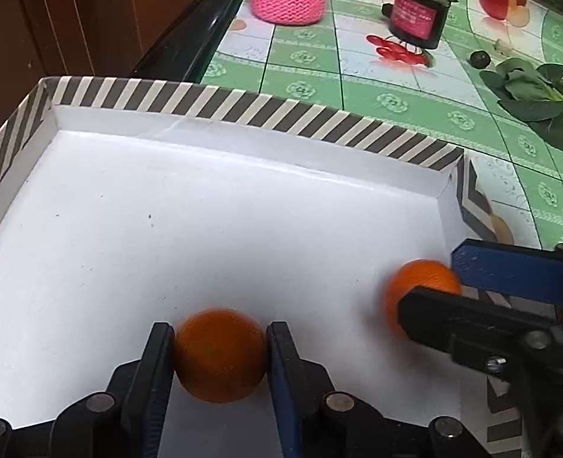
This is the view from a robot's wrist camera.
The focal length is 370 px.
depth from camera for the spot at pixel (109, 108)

163 millimetres.

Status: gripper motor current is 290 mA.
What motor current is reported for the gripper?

The reported gripper motor current is 290 mA.

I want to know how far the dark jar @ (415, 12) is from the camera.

The depth is 297 millimetres.

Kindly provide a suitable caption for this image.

A robotic gripper at work over a white tray.

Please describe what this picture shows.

Black gripper fingers are positioned around a round orange object over a white tray with a striped rim, with a second orange object nearby and a patterned tablecloth beyond.

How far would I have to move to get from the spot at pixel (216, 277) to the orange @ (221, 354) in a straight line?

It's about 46 millimetres.

